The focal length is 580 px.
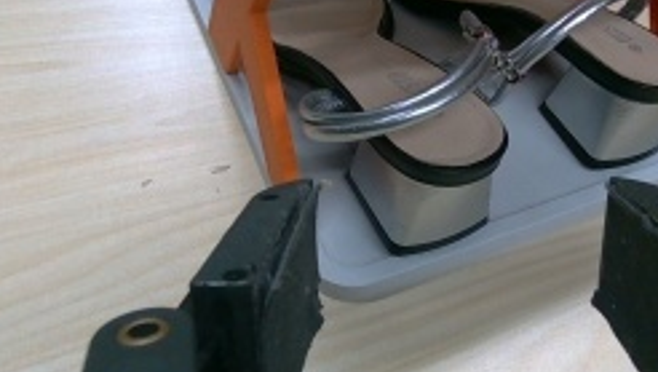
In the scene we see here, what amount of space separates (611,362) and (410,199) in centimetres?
10.9

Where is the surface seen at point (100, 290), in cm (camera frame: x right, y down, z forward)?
(-8.8, 4.1, 24.2)

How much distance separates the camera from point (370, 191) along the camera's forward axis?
9.64 inches

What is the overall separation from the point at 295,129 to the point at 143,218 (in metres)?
0.08

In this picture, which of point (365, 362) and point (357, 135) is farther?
point (365, 362)

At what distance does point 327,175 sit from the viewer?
27.0 cm

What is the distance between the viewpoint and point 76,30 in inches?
13.40

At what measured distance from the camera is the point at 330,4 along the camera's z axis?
33.3cm

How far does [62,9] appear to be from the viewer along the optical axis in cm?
35.1

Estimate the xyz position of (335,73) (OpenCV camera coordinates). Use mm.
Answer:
(4, -48, 250)

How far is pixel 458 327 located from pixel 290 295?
168 mm

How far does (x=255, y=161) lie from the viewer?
28.7cm

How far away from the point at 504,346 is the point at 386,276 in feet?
0.18

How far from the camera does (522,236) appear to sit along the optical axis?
259 millimetres

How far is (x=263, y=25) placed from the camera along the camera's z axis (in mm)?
219

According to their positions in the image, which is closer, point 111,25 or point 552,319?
point 552,319

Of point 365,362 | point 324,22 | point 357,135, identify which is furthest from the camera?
point 324,22

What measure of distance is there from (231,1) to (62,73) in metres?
0.12

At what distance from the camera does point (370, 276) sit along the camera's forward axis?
237 mm

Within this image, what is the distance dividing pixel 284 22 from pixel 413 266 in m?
0.15

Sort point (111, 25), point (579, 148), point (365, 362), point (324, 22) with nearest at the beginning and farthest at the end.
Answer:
point (365, 362)
point (579, 148)
point (324, 22)
point (111, 25)

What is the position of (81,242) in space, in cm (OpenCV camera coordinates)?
(-10.0, 2.3, 25.6)

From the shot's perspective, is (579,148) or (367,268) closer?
(367,268)
